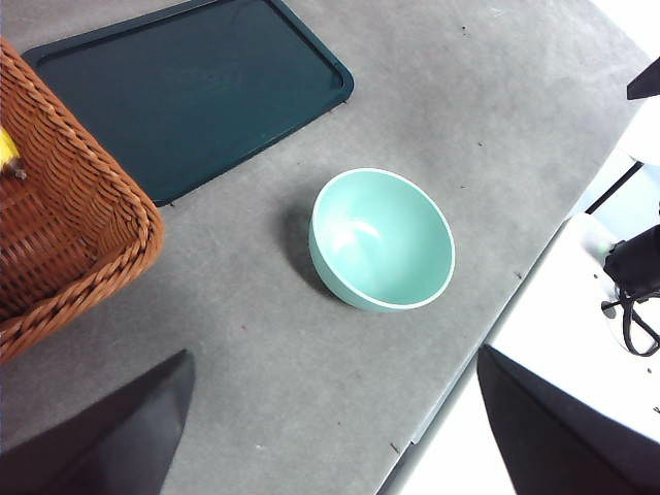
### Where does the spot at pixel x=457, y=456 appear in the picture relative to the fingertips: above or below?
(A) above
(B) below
(B)

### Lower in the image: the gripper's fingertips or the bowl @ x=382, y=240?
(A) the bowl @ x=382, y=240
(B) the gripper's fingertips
(B)

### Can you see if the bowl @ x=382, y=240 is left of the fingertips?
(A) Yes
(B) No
(B)

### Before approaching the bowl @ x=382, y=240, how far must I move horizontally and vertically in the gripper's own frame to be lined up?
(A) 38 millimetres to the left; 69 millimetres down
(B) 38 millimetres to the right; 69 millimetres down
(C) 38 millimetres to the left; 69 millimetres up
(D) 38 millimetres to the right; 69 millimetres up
(B)

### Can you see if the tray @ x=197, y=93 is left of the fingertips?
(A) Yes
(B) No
(A)

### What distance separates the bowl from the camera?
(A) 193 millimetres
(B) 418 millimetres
(B)

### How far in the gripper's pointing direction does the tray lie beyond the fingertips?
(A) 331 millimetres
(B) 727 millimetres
(A)

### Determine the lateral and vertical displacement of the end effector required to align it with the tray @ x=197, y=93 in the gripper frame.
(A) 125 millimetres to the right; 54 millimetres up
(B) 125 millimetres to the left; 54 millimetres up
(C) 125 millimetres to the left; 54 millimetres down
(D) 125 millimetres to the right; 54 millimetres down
(B)

